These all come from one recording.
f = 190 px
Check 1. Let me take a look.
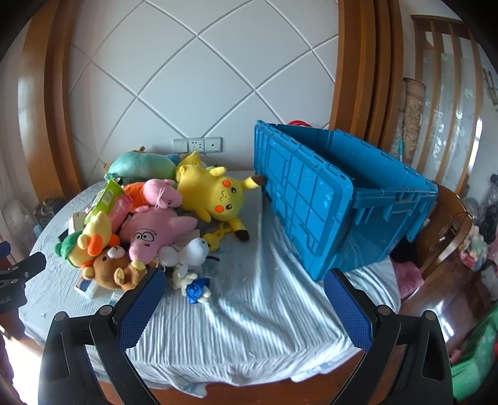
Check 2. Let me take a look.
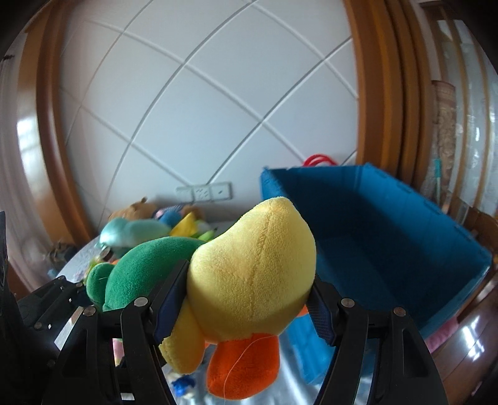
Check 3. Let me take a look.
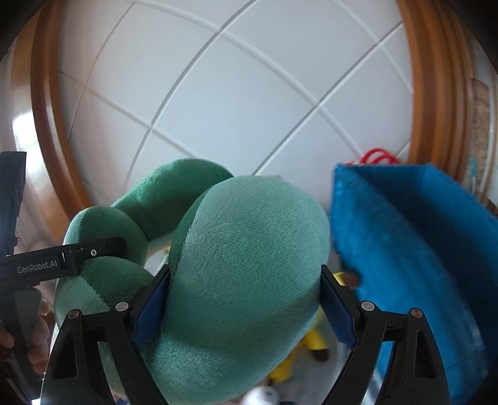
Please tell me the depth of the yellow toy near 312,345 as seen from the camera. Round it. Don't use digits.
Thirty-three centimetres.
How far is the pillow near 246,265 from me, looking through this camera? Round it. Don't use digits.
Nine centimetres.
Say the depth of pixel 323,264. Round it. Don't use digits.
Ten centimetres.
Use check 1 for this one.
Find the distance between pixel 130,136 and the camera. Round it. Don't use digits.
Eighty-three centimetres.
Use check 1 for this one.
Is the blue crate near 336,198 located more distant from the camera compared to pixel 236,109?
Nope.
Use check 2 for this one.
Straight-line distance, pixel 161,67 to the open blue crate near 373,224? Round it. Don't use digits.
One hundred four centimetres.
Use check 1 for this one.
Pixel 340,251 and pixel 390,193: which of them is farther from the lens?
Pixel 340,251.
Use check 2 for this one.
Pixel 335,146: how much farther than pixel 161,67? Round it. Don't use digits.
Twenty-one centimetres.
